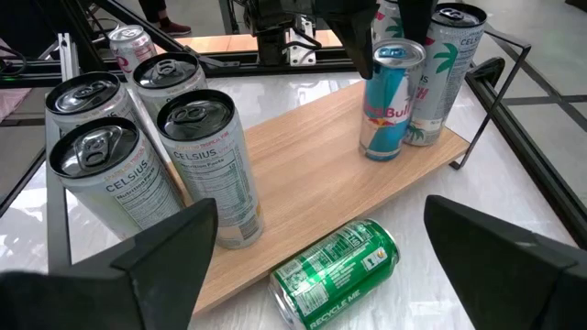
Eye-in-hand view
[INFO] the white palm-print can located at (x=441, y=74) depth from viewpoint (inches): 11.7
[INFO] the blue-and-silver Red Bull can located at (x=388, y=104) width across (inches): 1.9
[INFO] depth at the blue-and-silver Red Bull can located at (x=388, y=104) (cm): 29.6
